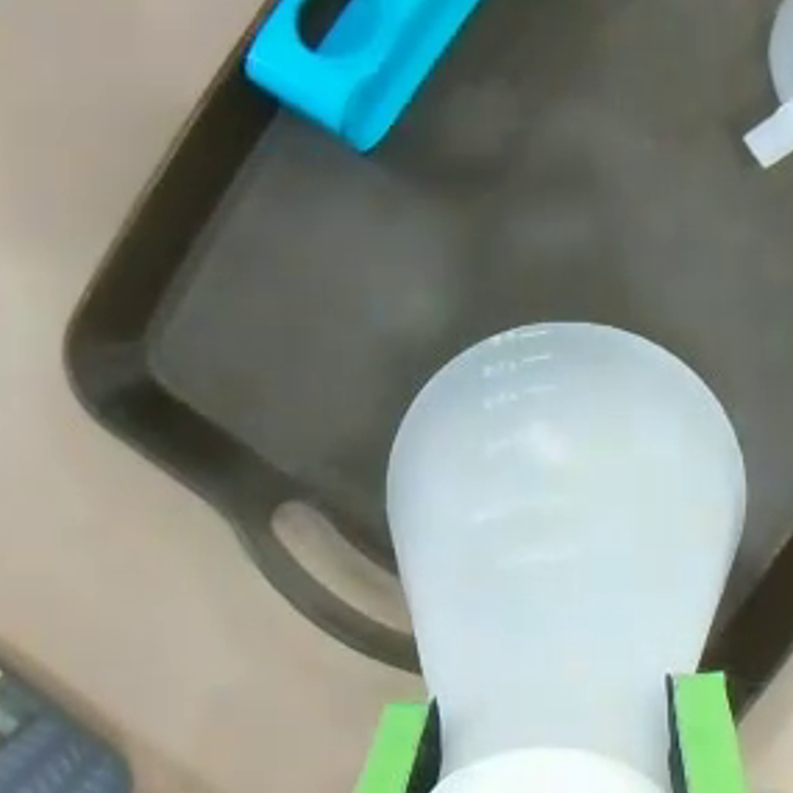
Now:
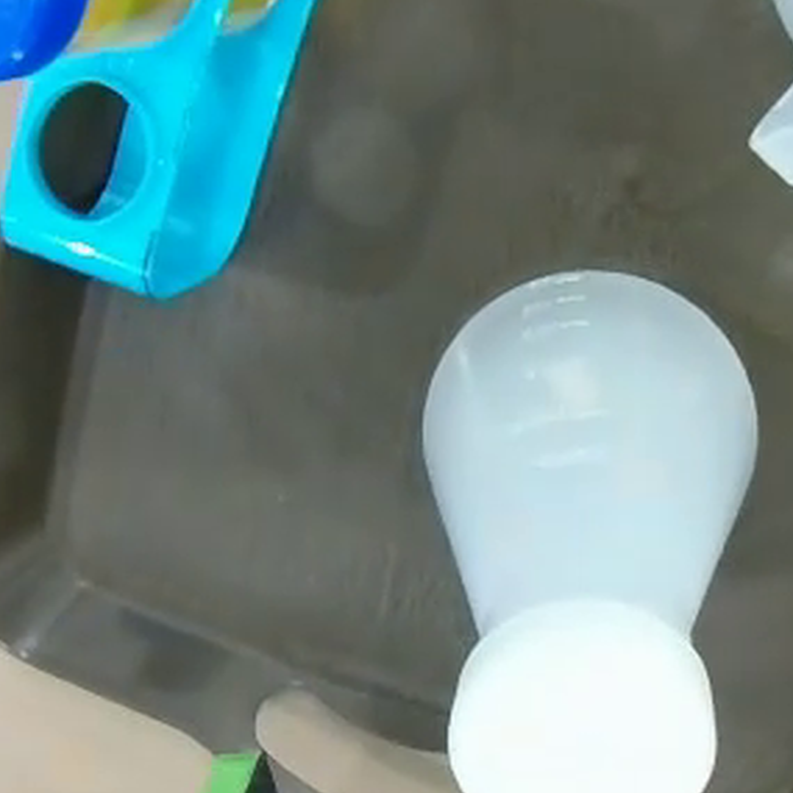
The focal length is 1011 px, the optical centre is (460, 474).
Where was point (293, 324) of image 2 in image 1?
[397, 208]
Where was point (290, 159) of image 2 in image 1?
[430, 97]
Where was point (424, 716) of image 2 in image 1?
hidden
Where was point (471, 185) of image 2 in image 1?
[548, 143]
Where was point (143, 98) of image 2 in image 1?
out of view
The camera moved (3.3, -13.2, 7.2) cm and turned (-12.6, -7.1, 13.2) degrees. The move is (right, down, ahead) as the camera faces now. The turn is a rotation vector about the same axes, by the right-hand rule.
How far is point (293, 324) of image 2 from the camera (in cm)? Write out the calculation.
Same point in image 1: (397, 208)
Lens distortion: small
With the camera's turn undone = (397, 208) rotated by (12.6, 7.1, -13.2) degrees = (431, -36)
Shift in y = -36 - 324 = -360 px
Pixels from centre = -36 - 474 = -510 px
Depth = (focal length · move down - pixels from centre · move ahead) / shift = (1011 · (-13.2) - (-510) · 7.2) / (-360) = (-13345.2 - (-3672)) / (-360) = -9673.2 / (-360) = 26.9 cm
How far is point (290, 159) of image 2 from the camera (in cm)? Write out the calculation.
Same point in image 1: (430, 97)
Lens distortion: too large to triangulate
Estimated depth ≈ 24.7 cm
